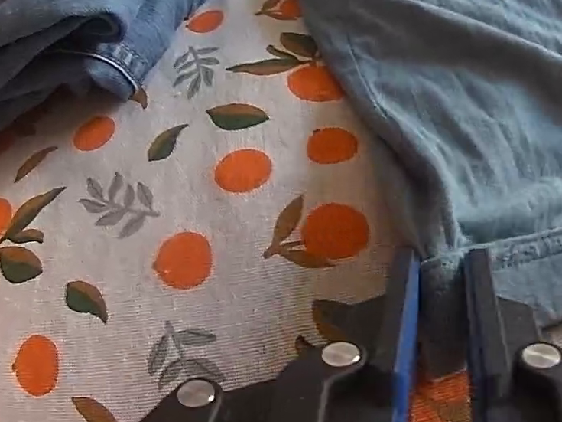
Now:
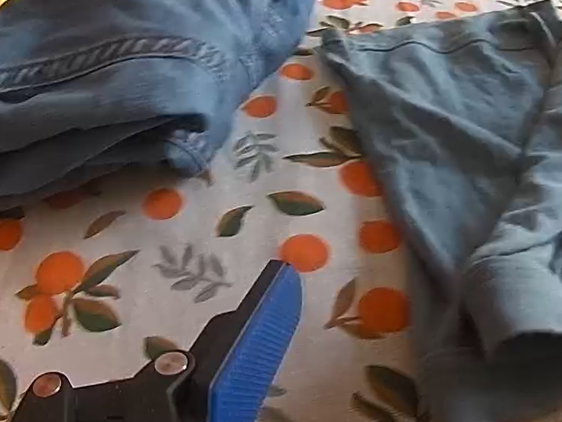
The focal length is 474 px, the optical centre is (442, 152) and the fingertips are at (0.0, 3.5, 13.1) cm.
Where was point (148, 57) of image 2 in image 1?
out of view
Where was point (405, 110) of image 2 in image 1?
[367, 4]
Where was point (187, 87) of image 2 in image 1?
out of view
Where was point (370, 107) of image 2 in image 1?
[327, 6]
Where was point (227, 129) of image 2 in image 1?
[163, 43]
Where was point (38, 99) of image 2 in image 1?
out of view
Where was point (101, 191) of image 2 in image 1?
[35, 129]
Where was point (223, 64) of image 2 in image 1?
out of view
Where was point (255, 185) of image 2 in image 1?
[193, 101]
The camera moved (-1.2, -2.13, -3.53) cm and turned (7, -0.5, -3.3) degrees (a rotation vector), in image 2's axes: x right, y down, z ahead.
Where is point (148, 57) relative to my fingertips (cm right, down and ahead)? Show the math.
In image 1: out of view, so can't triangulate
Estimated depth ≈ 15.5 cm
Right of the camera ≈ -11.4 cm
Down from the camera ≈ -3.7 cm
Offset = (right, down, depth) - fingertips = (-11.4, -3.7, 15.5) - (0.0, 3.5, 13.1) = (-11.4, -7.2, 2.4) cm
If I closed now, would that point be between the fingertips? no
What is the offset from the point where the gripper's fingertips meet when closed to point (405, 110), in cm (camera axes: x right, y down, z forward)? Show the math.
In image 1: (367, 4)
Lens distortion: too large to triangulate
Estimated depth ≈ 25.3 cm
Right of the camera = (x - centre x) · depth / focal length = (405 - 442) · 25.3 / 474 = -2.0 cm
Down from the camera = (y - centre y) · depth / focal length = (110 - 152) · 25.3 / 474 = -2.2 cm
Offset = (right, down, depth) - fingertips = (-2.0, -2.2, 25.3) - (0.0, 3.5, 13.1) = (-2.0, -5.7, 12.2) cm
If I closed now, would that point be between the fingertips? no
